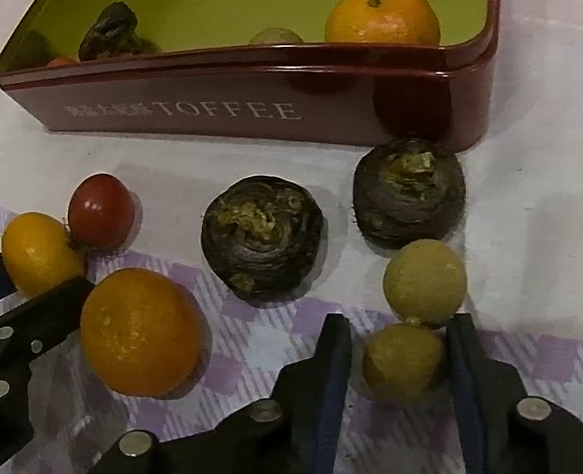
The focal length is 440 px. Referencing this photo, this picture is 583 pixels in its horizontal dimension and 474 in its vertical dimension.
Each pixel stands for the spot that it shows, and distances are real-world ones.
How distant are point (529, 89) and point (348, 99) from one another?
7.2 cm

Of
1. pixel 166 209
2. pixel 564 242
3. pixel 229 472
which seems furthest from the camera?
pixel 166 209

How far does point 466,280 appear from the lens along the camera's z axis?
124mm

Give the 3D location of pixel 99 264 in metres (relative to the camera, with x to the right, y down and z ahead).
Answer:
(-0.082, 0.012, 0.173)

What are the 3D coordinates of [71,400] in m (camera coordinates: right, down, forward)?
(-0.096, 0.067, 0.159)

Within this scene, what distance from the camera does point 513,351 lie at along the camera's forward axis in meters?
0.11

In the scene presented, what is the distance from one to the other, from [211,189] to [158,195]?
0.03 meters

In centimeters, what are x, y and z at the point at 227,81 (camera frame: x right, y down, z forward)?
(-2.2, -4.8, 13.2)

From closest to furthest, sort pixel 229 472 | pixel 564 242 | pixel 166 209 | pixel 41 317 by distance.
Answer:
pixel 229 472 → pixel 564 242 → pixel 41 317 → pixel 166 209

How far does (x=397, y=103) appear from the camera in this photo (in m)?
0.12

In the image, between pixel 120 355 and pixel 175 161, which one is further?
pixel 175 161

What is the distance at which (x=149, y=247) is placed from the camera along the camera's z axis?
0.17 metres

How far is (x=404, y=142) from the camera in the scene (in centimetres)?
12.5

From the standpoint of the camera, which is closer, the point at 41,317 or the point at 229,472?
the point at 229,472

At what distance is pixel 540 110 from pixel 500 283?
66mm

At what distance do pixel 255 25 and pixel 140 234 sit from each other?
107mm

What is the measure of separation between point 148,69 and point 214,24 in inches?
3.15

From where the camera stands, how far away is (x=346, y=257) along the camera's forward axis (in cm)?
14.0

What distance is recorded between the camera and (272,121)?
0.492 feet

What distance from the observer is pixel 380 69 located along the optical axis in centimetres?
10.9

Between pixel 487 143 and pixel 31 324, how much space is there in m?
0.17

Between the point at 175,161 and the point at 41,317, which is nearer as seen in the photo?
the point at 41,317

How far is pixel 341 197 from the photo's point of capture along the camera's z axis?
14.7 centimetres
